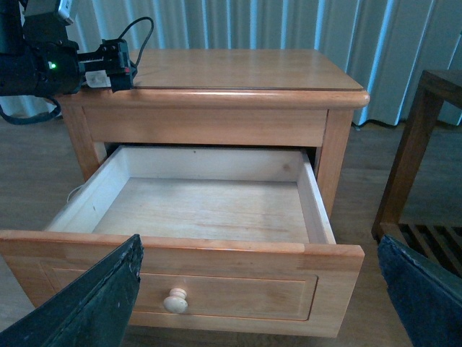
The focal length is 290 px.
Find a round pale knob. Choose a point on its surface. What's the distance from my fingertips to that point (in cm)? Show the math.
Where the fingertips would meet: pixel (254, 241), depth ≈ 10.0 cm
Round pale knob: pixel (175, 299), depth ≈ 29.5 cm
Forward = object depth - fingertip depth = 29.5 - 10.0 = 19.5 cm
Right of the fingertips ≈ -6.6 cm
Down from the fingertips ≈ 10.4 cm
Distance = √(forward² + right² + down²) = √(19.5² + (-6.6)² + 10.4²) = 23.1 cm
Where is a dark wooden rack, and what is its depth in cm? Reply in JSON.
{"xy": [408, 160], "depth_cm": 68.9}
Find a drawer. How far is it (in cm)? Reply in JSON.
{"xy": [210, 206], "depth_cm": 49.2}
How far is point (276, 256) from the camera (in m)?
0.273
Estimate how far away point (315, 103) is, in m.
0.399
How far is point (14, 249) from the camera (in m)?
0.297
